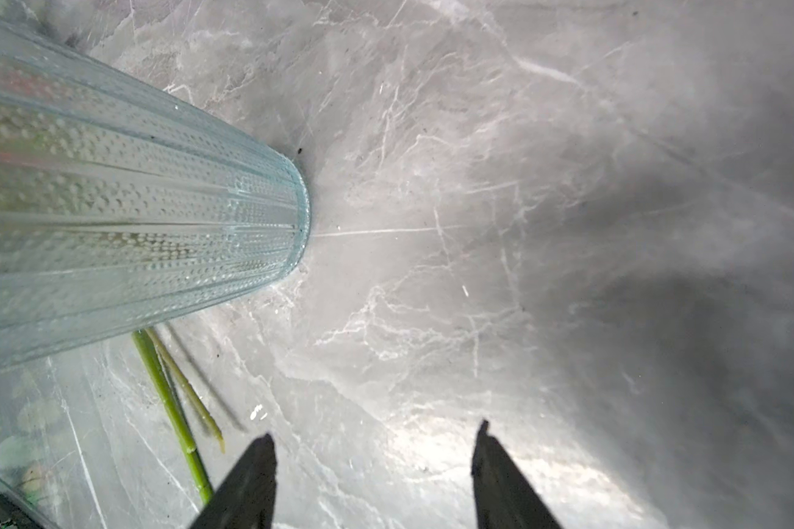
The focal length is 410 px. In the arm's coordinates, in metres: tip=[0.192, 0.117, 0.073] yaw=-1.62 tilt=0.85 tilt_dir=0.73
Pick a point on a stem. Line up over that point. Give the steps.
Stem: pixel (178, 422)
Where the gripper would land: (481, 389)
Gap right in the image ~ -0.194 m
Gap up in the image ~ -0.050 m
Image right, in the arm's axes = (cos(yaw), sin(yaw)) = (cos(-1.62), sin(-1.62)) = (-0.049, -0.999)
Image up, in the arm's axes = (-sin(yaw), cos(yaw)) = (0.999, -0.049)
Move = gap right * image right + gap up * image up = -0.194 * (-0.049, -0.999) + (-0.050) * (0.999, -0.049) = (-0.040, 0.196) m
New position = tip + move = (0.192, 0.117) + (-0.040, 0.196) = (0.152, 0.313) m
Distance to move = sqrt((-0.040)**2 + 0.196**2) = 0.200 m
Lined up to begin with (within 0.02 m)? 0.200 >= 0.02, so no
